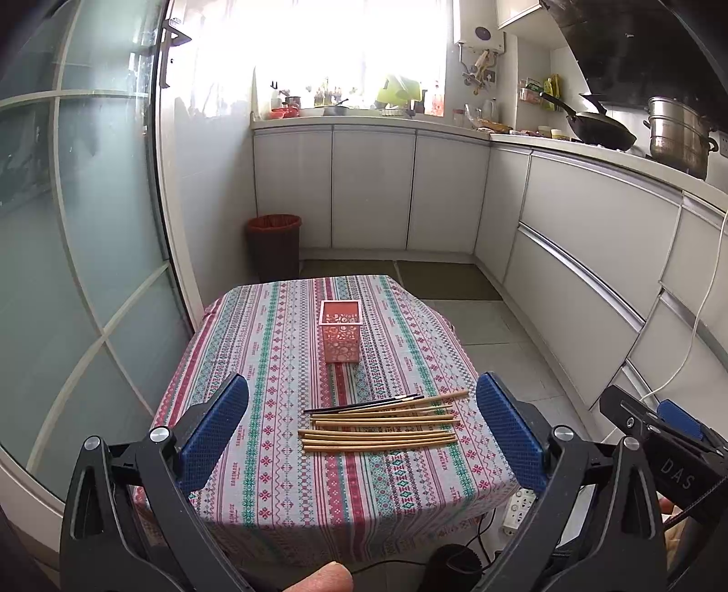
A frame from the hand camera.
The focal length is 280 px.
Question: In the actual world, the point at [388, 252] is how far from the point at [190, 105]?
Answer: about 118.1 centimetres

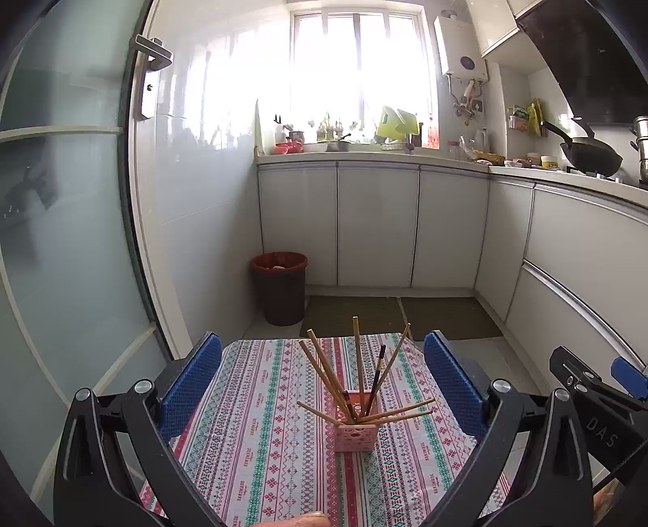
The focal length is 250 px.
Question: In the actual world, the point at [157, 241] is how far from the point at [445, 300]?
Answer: about 139.2 centimetres

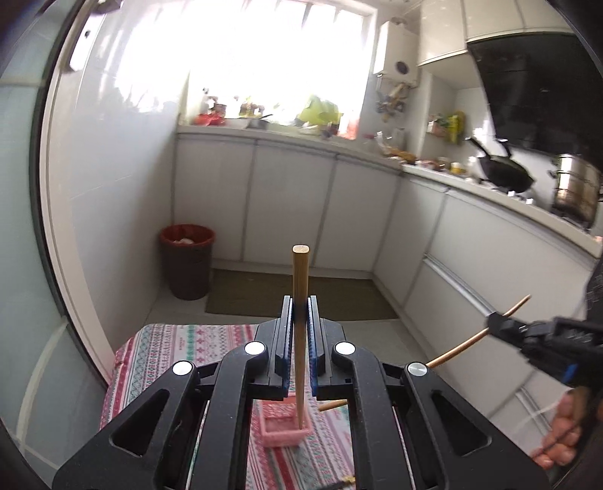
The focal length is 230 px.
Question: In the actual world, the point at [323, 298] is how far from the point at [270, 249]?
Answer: about 38.6 centimetres

